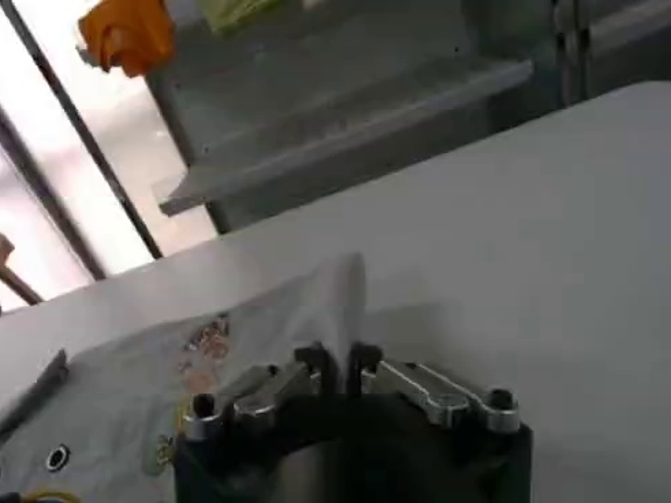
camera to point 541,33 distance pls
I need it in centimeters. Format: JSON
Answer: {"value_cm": 93}
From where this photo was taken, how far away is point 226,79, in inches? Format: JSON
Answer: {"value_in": 52}
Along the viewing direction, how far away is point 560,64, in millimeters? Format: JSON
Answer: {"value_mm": 889}
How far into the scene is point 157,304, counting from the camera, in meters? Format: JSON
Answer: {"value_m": 0.45}
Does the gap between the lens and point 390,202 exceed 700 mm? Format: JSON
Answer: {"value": false}
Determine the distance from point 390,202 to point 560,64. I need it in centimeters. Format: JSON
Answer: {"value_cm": 66}
